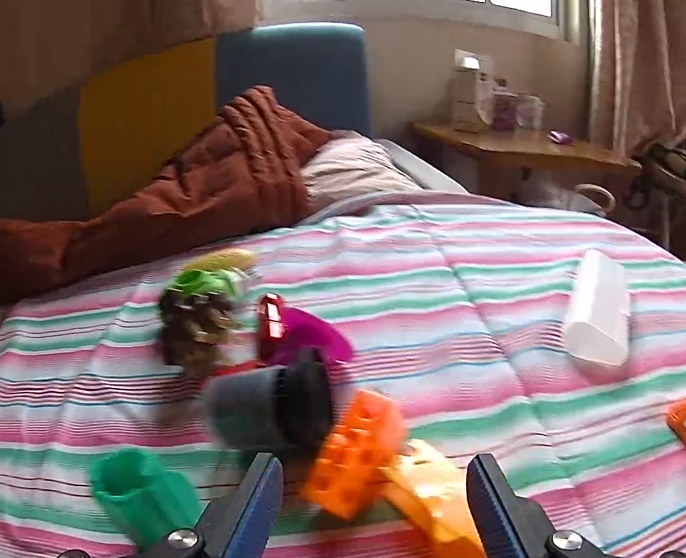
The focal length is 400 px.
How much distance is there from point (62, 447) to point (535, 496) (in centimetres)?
29.5

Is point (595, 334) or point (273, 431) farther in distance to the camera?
point (595, 334)

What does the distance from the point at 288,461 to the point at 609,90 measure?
1.573 metres

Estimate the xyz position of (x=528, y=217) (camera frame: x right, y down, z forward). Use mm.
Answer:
(247, -92, 500)

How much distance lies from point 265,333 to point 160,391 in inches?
3.47

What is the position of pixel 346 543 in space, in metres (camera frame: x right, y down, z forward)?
(0.000, 0.118, 0.153)

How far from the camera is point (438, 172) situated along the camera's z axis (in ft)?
2.395

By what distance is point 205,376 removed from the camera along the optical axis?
0.266 metres

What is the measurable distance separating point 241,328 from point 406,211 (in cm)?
27.9

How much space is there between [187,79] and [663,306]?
40.76 inches

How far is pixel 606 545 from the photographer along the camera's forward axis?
12.9 cm

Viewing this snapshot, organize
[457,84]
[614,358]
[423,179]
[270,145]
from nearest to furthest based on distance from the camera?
1. [614,358]
2. [270,145]
3. [423,179]
4. [457,84]

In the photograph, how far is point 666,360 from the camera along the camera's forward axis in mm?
241

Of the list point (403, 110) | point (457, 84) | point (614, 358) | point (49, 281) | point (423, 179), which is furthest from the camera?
point (403, 110)

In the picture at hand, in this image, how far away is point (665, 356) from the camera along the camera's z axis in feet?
0.804

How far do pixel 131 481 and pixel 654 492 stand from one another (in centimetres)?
26.6

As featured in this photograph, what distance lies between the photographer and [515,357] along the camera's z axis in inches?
10.23

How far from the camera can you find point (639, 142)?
1162 mm

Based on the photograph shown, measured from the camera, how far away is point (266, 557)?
0.484ft

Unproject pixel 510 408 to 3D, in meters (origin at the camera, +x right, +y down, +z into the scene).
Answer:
(0.101, 0.076, 0.218)

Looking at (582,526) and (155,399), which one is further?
(155,399)

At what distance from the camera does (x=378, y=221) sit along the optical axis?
484mm

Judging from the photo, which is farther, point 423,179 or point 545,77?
point 545,77
